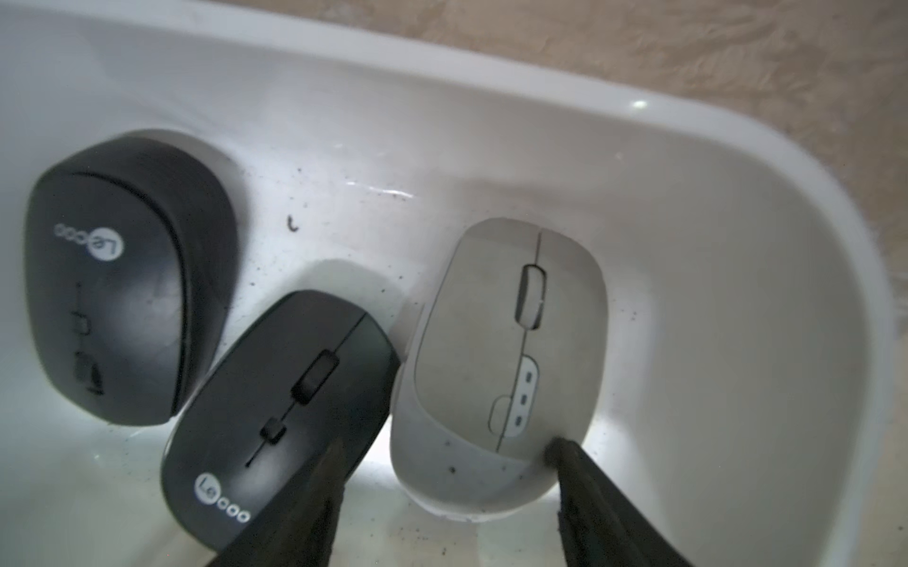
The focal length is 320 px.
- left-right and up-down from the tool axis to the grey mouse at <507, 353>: 1.6 cm to the right / 2.9 cm up
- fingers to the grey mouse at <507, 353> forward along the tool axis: 1.2 cm
